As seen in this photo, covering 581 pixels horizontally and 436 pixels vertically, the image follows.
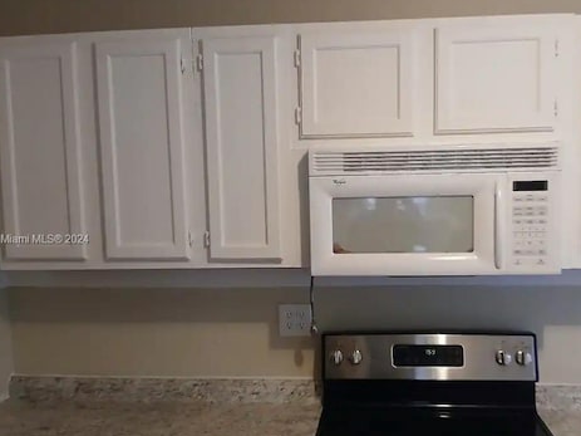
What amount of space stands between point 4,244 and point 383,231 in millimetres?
1217

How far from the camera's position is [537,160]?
5.15ft

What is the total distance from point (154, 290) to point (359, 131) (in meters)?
0.98

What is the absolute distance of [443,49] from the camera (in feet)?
5.43

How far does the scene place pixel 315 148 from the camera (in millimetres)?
1677

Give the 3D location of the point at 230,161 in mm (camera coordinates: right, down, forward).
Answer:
(-183, -173, 1772)

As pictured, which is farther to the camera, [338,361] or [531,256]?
[338,361]

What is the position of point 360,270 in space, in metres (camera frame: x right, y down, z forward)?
(0.21, 0.15, 1.64)

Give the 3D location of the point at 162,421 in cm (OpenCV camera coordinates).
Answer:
(-43, 68, 191)

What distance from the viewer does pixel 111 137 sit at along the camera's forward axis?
71.8 inches

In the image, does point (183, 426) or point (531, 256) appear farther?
point (183, 426)

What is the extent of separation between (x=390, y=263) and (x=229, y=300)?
707 mm

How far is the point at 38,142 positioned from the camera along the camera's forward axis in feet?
6.11

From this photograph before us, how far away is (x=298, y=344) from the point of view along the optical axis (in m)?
2.04

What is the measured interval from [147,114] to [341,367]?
3.40 feet

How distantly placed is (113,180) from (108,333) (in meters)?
0.65

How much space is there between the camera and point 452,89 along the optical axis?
165 centimetres

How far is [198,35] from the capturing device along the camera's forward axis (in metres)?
1.77

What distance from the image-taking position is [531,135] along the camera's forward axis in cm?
163

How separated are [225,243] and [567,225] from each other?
1.04 meters
